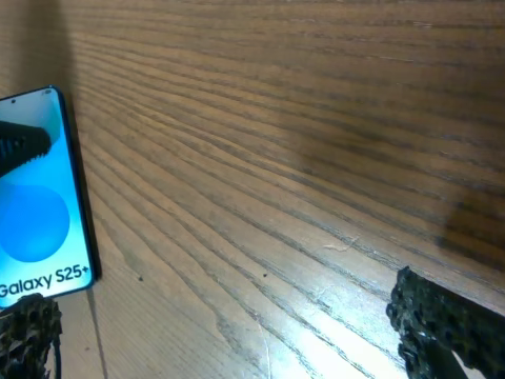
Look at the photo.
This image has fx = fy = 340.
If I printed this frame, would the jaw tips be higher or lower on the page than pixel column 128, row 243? Lower.
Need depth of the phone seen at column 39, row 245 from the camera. 25.1 centimetres.
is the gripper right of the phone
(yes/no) Yes.
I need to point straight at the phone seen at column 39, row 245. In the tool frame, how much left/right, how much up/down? Left by 12.6 centimetres and down by 7.2 centimetres.
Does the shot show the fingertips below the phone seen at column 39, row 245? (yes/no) Yes.
